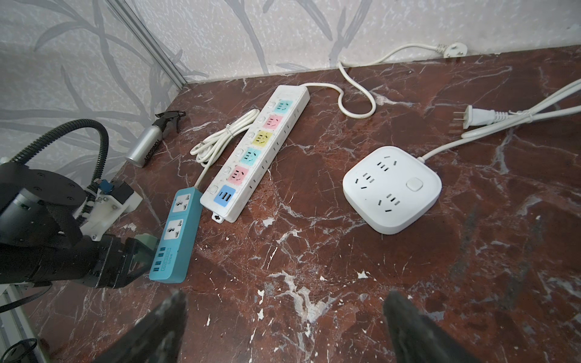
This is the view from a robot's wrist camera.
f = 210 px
If this image were mirrored left-to-right, would the white square socket hub then be to the left or right of the white power strip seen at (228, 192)? Answer: left
Is it wrong to say that the white power strip sits right of the white square socket hub from the camera's point of view? Answer: yes
